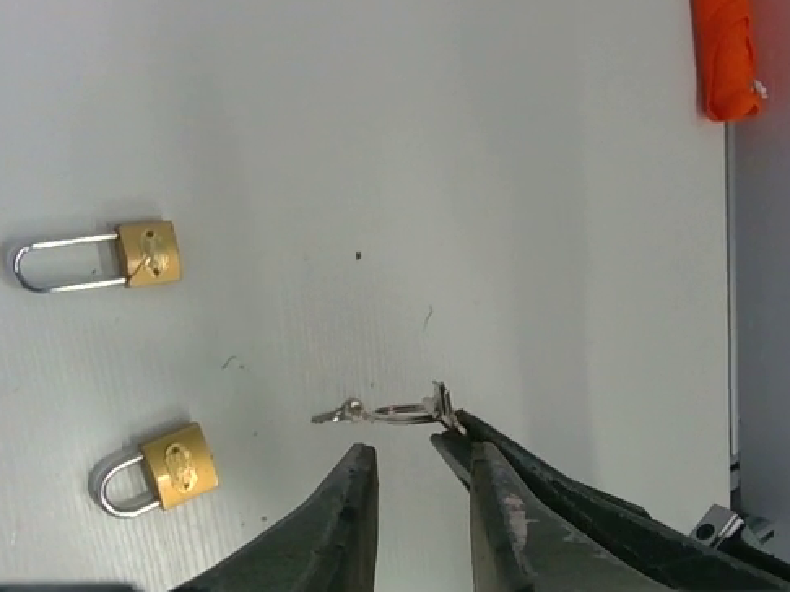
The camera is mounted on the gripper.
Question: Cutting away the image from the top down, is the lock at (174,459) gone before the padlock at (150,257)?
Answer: no

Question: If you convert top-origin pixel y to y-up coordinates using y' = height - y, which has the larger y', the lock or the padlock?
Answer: the padlock

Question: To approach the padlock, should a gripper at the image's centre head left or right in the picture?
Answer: left

